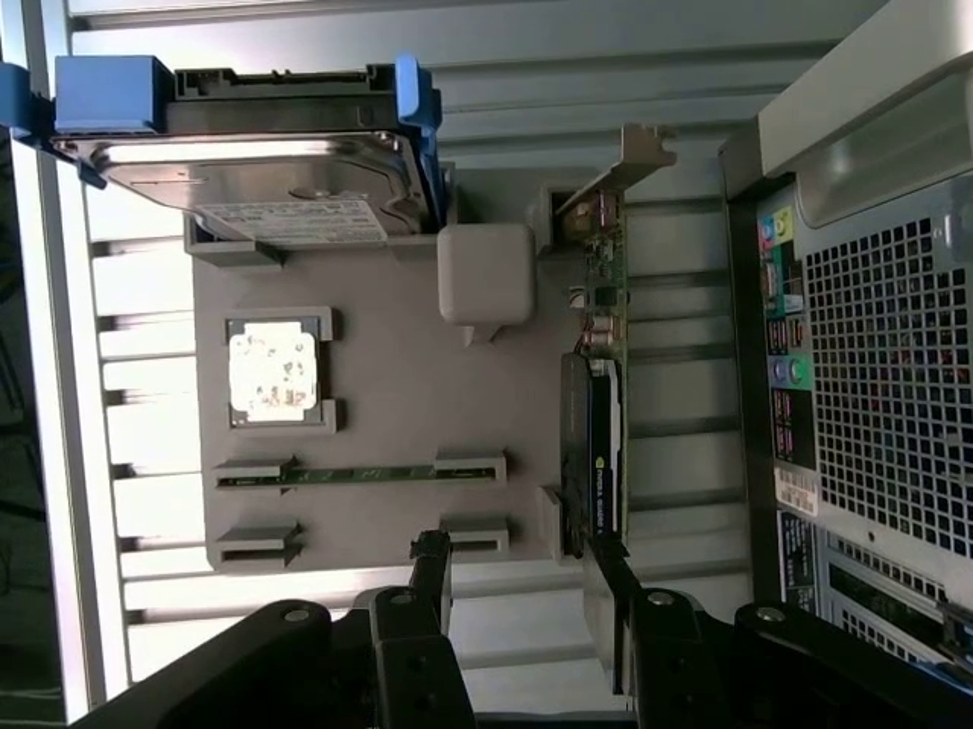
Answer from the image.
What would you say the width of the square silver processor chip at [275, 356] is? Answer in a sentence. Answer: The square silver processor chip at [275, 356] is roughly 45 millimeters across.
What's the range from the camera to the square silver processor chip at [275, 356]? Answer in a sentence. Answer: From the viewpoint of this photo, the square silver processor chip at [275, 356] is 301 millimeters away.
